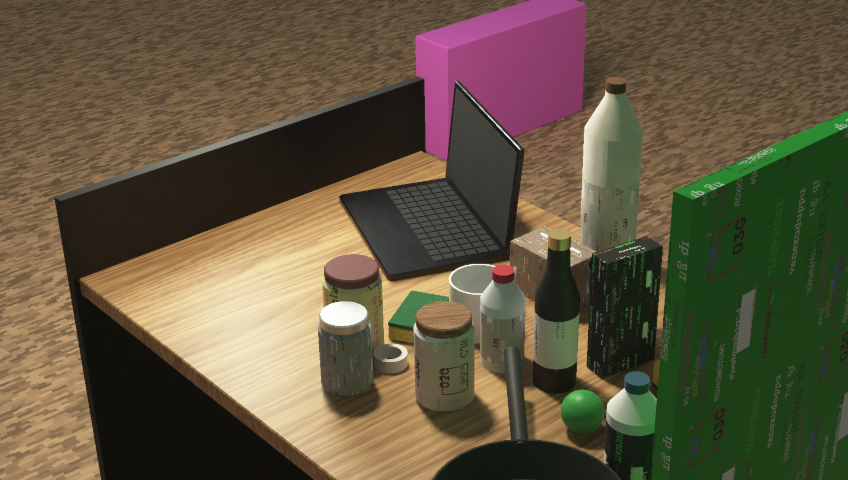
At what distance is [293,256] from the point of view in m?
2.196

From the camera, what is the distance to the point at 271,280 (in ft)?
6.986

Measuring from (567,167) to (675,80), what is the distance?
2.607ft

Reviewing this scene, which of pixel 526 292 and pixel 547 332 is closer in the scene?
pixel 547 332

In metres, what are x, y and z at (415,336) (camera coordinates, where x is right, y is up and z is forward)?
(-0.011, -0.127, 1.780)

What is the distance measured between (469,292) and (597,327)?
0.789 feet

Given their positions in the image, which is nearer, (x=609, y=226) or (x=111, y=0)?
(x=609, y=226)

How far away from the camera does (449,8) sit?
208.76 inches

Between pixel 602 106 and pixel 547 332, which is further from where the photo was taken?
pixel 602 106

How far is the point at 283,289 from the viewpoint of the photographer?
210.4 centimetres

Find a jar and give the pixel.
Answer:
(345, 349)

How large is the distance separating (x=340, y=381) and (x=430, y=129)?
7.608ft

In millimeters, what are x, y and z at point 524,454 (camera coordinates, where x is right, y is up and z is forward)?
(125, -266, 1682)

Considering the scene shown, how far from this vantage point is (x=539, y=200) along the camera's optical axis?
3841mm

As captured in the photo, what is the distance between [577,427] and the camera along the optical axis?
5.714 ft

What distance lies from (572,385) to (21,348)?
1785 mm

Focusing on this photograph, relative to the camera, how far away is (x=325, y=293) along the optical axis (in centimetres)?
188.7

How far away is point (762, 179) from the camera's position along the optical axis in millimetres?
1109
